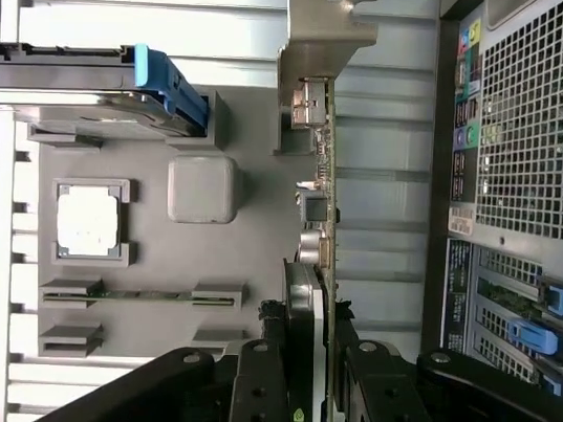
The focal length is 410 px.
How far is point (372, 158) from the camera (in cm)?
31.9
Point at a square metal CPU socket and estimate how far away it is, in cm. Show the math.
Location: (89, 204)
Opposite edges: (91, 265), (93, 179)
Span in pixels = √((93 - 91)² + (265 - 179)²) = 86 px
Actual span ≈ 6.3 cm
Distance = focal length · actual span / span in pixels = 410 · 6.3 / 86 = 30.0 cm
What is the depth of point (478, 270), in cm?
29.6
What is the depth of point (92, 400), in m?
0.082
